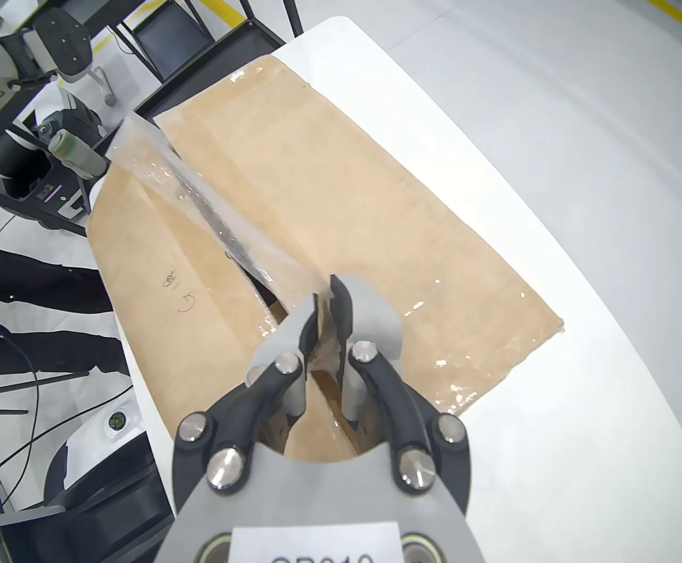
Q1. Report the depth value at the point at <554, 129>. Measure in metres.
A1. approximately 0.885 m

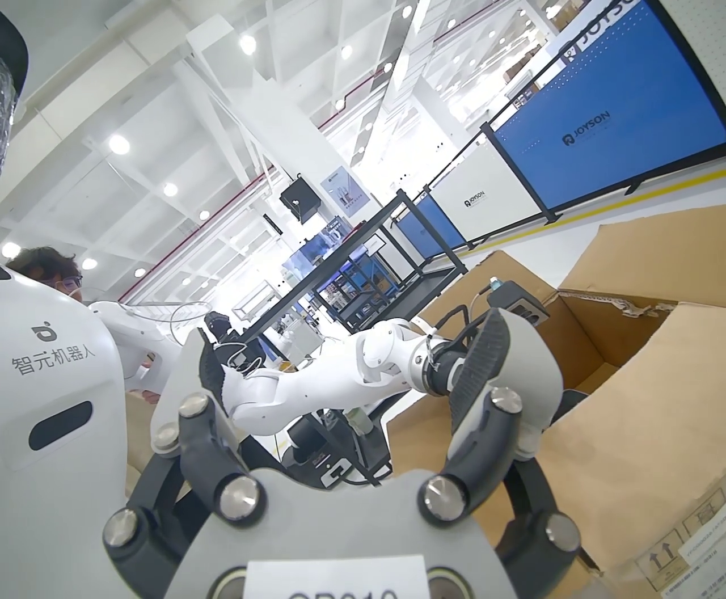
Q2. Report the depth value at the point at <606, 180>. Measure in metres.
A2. approximately 1.986 m

